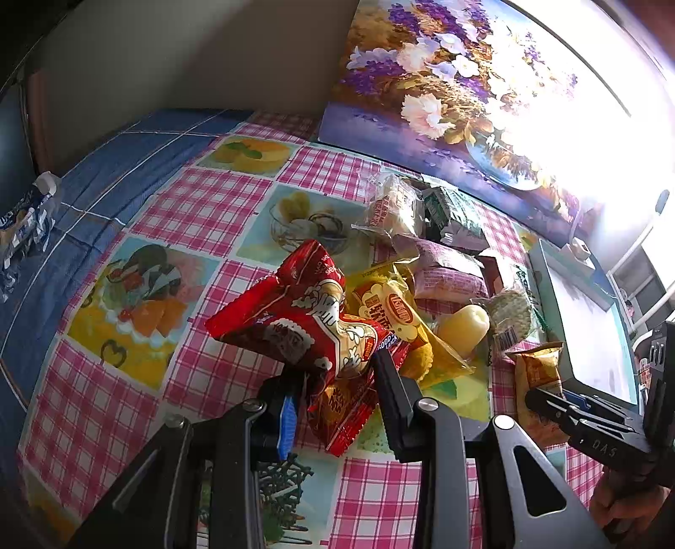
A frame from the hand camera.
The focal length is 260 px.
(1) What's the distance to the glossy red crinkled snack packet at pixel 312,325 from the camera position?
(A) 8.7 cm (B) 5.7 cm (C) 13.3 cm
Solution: A
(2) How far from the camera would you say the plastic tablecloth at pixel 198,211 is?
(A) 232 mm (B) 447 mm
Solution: A
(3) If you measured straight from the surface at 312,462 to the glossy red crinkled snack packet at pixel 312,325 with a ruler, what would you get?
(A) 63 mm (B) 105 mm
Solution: B
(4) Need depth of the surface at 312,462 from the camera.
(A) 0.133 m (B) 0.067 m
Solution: A
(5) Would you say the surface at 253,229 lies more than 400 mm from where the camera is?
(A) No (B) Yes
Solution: A
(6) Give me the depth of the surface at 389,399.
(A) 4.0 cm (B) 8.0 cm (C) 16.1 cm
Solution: B
